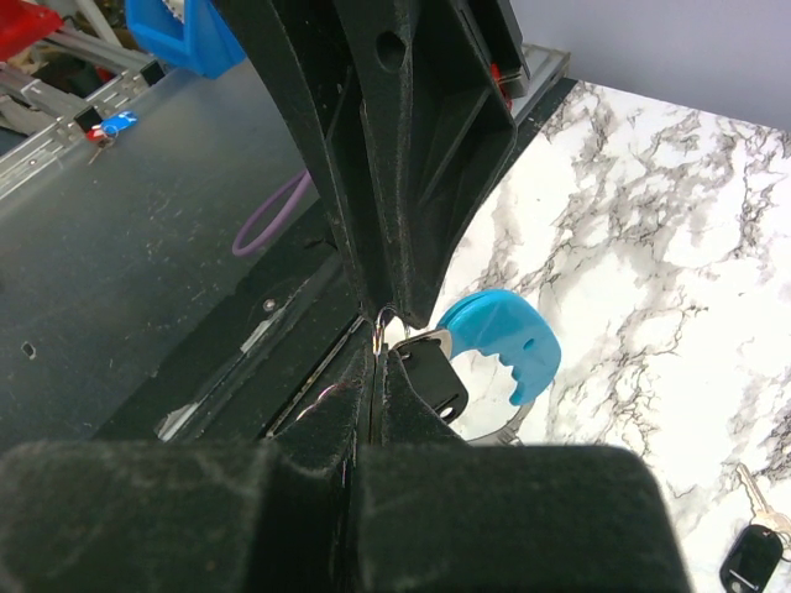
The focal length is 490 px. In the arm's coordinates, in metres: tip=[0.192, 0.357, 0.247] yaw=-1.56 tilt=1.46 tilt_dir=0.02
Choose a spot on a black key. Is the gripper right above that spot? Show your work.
Black key: pixel (754, 556)
Spot straight below the gripper: (428, 509)
Offset right in the image: about 0.201 m
Offset up in the image: about -0.036 m
Image right, in the arm's axes = (cos(yaw), sin(yaw)) = (cos(-1.56), sin(-1.56)) = (0.011, -1.000)
Image up, in the arm's axes = (-sin(yaw), cos(yaw)) = (1.000, 0.011)
Move = offset right * image right + offset up * image up = 0.201 * (0.011, -1.000) + (-0.036) * (1.000, 0.011) = (-0.034, -0.201) m
Target = tip + move = (0.192, 0.357) + (-0.034, -0.201) = (0.158, 0.156) m
Distance to move = sqrt((-0.034)^2 + (-0.201)^2) = 0.204 m
Lined up (within 0.02 m)? 0.204 >= 0.02, so no
